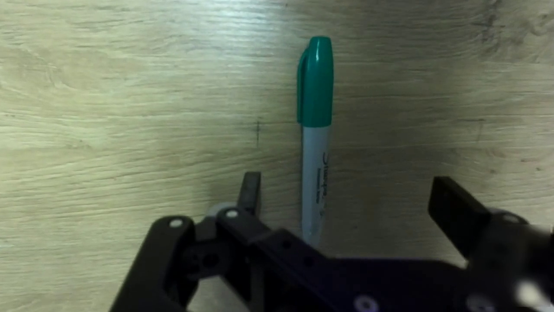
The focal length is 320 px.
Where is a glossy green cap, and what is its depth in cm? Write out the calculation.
Pixel: (314, 77)
Edge pixels: (315, 37), (315, 127)
Apparent size = 127 - 37 = 90 px
Actual size ≈ 5.2 cm
Depth = focal length * actual size / apparent size = 320 * 5.2 / 90 = 18.5 cm
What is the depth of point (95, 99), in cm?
19.5
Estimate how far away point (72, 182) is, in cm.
20.8
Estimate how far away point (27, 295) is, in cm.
22.8
